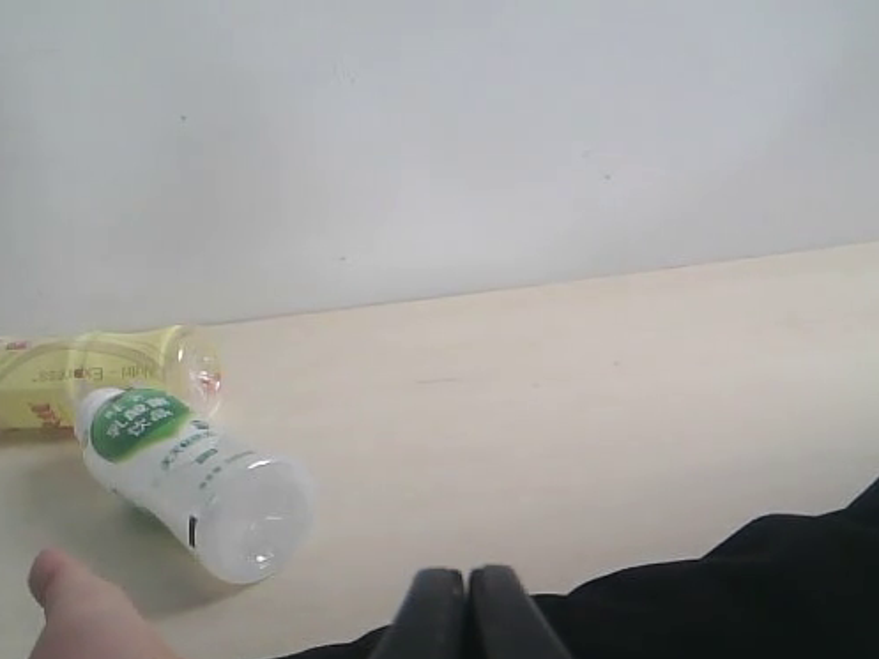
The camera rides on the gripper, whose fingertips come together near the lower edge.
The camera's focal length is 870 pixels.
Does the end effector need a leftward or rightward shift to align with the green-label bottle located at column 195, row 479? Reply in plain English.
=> For the green-label bottle located at column 195, row 479, it's left.
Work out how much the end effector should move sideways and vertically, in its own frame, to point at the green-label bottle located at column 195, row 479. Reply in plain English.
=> The gripper should go 11.5 centimetres left and 10.0 centimetres down.
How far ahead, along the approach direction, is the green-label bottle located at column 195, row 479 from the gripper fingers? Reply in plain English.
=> 25.3 centimetres along the approach axis.
